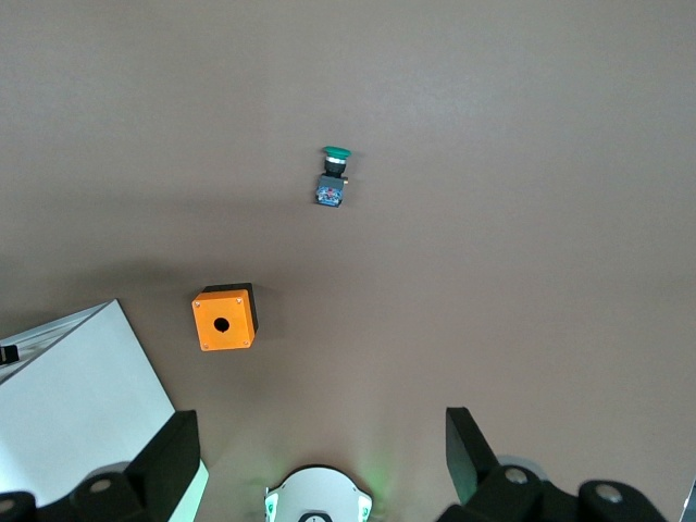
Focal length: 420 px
> Is the green-capped button at (332, 176) further back in the scene than the table at (318, 427)?
no
> From the camera's point of view, is the point at (156, 189) or the point at (268, 411) farther away? Tell me briefly.
The point at (268, 411) is the more distant one.
